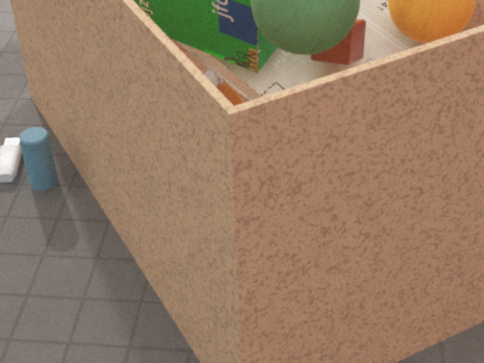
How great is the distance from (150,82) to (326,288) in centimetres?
14.0

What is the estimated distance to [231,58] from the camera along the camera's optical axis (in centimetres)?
62.4

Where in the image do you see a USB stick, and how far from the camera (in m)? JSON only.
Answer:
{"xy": [10, 159], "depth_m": 0.702}

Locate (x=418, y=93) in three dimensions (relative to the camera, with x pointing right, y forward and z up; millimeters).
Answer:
(83, 420, 41)

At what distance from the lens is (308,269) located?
454mm

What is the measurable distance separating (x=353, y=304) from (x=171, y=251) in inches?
4.42

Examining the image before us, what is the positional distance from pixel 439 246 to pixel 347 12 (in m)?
0.147

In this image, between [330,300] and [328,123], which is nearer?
[328,123]

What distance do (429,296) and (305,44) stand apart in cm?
16.5

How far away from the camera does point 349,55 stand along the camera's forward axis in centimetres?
60.3

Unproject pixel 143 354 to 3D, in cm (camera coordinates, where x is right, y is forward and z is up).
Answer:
(-6.1, 55.7, -10.7)

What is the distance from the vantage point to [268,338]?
0.470 m

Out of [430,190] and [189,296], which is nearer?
[430,190]

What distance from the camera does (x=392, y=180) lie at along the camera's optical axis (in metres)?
0.446

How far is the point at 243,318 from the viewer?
0.451m

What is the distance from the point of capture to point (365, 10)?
655 mm

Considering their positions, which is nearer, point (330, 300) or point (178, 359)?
point (330, 300)

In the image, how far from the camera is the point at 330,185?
42.6 cm
